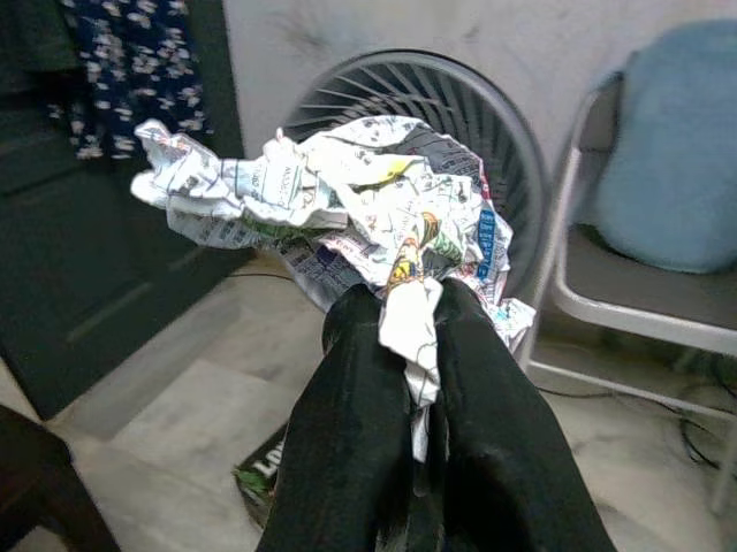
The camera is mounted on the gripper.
> How much farther off is point <466, 131> than point <424, 161> in cm? Roughly is fine.
28 cm
> Point <424, 161> from point <171, 190>, distance in cm? Roughly is fine.
6 cm
> As seen in the photo, which lies farther from the camera: point <171, 190> or point <663, 89>?
point <663, 89>
> Estimate the distance between the camera and point <238, 505>. [cm] Roughly is fine.
87 cm
> In three-dimensional space, how far apart are point <663, 89> and point <438, 419> in cm? Roughly is fine.
101 cm
